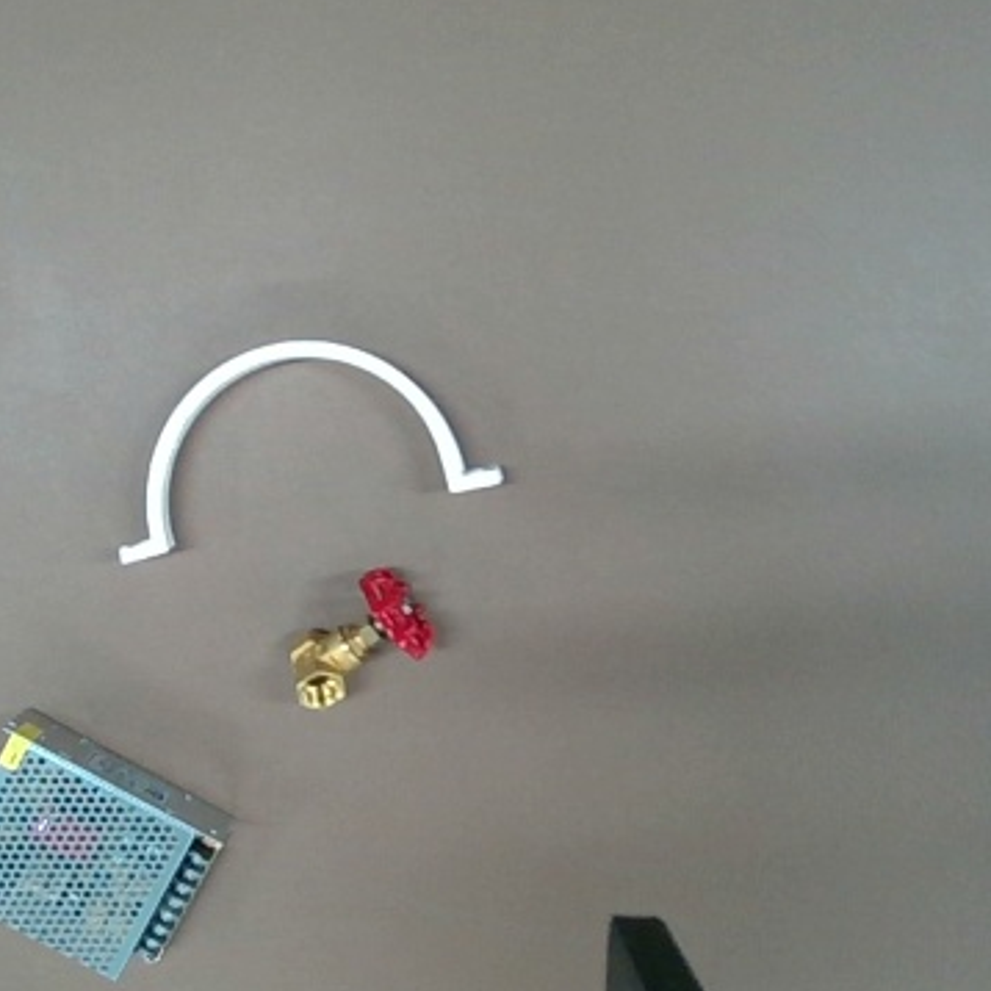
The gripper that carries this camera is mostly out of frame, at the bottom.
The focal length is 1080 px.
Q1. How much lateral travel brings the tool tip in line with the white half-round clamp?
A1. From here, 6.3 centimeters to the right.

Q2. The red-handled brass valve near (328, 654): nearer than 22 centimeters to the end effector's fingertips?
A2. no

Q3. How far must you still advance to be level with the white half-round clamp?
A3. The white half-round clamp is 38.3 centimeters ahead.

Q4. What's the gripper-frame vertical offset between the gripper's line and the white half-round clamp?
A4. Move 7.6 centimeters up.

